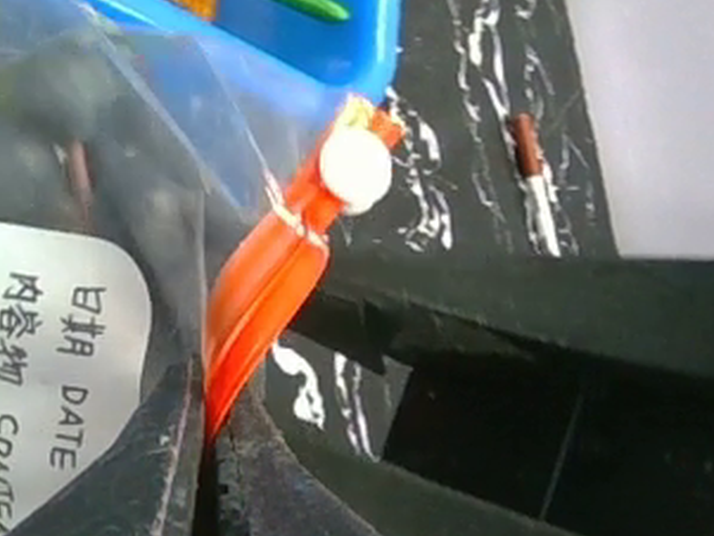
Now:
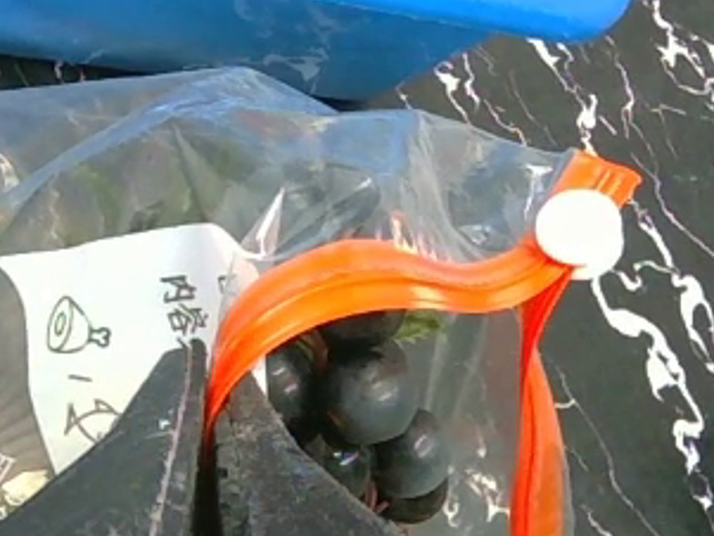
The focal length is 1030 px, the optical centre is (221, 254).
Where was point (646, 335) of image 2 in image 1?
[302, 375]
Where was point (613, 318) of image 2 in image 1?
[279, 356]
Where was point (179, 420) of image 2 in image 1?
moved
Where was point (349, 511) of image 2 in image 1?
on the gripper
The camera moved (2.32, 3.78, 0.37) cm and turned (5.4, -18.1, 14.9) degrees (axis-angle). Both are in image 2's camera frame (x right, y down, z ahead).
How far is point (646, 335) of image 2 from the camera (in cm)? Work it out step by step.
Match in image 1: (302, 375)
Lens distortion: small
Without the rotation = (302, 375) rotated by (-5.4, 18.1, -14.9) degrees = (696, 416)
Shift in y = 416 - 335 = 81 px
Pixels from centre = 416 - 254 = 162 px
Depth = (focal length * move down - pixels from centre * move ahead) / shift = (1030 * 3.78 - 162 * 0.37) / 81 = (3893.4 - 59.94) / 81 = 3833.46 / 81 = 47.3 cm
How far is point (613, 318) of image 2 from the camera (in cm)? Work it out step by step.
Match in image 1: (279, 356)
Lens distortion: small
Without the rotation = (279, 356) rotated by (-5.4, 18.1, -14.9) degrees = (664, 401)
Shift in y = 401 - 318 = 83 px
Pixels from centre = 401 - 254 = 147 px
Depth = (focal length * move down - pixels from centre * move ahead) / shift = (1030 * 3.78 - 147 * 0.37) / 83 = (3893.4 - 54.39) / 83 = 3839.01 / 83 = 46.3 cm
